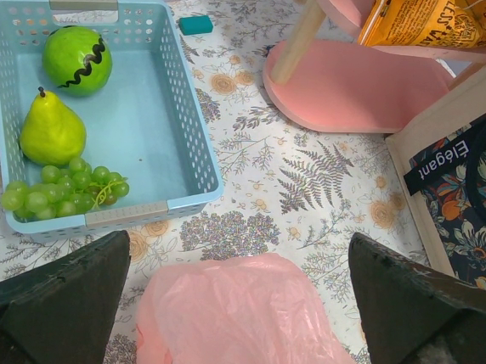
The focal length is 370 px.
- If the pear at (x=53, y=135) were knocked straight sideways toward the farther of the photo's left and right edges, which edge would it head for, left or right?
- right
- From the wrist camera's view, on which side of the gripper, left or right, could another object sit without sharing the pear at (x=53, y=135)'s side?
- right
